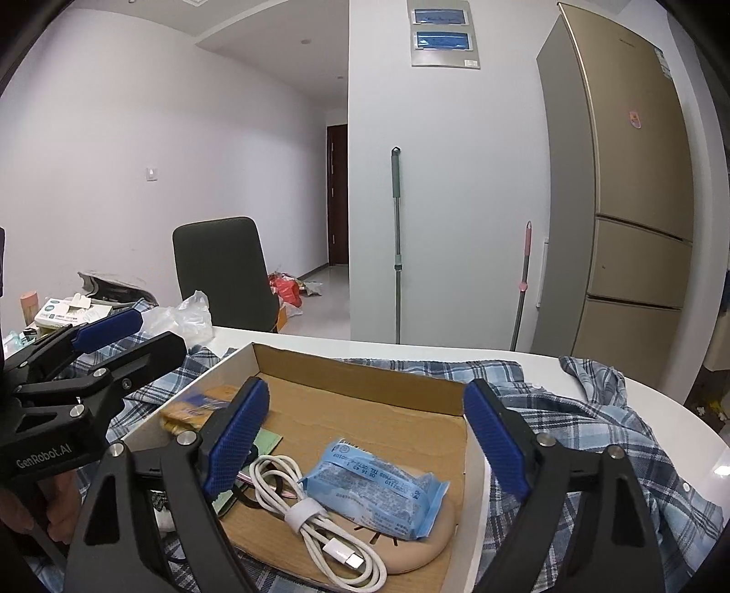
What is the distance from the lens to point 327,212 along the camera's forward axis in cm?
403.0

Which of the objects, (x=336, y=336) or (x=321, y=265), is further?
(x=321, y=265)

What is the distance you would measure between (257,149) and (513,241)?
7.860 ft

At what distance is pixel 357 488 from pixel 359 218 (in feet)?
4.150

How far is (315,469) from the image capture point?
13.8 cm

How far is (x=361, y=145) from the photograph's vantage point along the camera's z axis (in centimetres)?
117.3

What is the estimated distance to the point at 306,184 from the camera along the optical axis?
131.97 inches

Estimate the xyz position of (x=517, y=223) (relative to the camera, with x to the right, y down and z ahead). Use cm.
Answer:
(69.0, -36.6, 108.8)

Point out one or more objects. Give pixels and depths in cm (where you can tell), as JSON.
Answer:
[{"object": "shallow cardboard box", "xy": [356, 369], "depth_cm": 25.5}, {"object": "light blue packet", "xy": [374, 490], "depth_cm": 13.1}, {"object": "white coiled cable", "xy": [310, 524]}]

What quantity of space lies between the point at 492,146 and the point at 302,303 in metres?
2.209

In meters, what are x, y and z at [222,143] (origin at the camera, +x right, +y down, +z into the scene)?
(-1.167, -1.334, 1.834)

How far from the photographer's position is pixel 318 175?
11.866ft

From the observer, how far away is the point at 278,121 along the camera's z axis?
2497 millimetres

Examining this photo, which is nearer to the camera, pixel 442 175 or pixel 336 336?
pixel 442 175

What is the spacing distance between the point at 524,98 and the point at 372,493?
4.863ft

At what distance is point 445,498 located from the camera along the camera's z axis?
14.3 centimetres

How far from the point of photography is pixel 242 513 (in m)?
0.139

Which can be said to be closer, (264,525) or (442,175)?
(264,525)
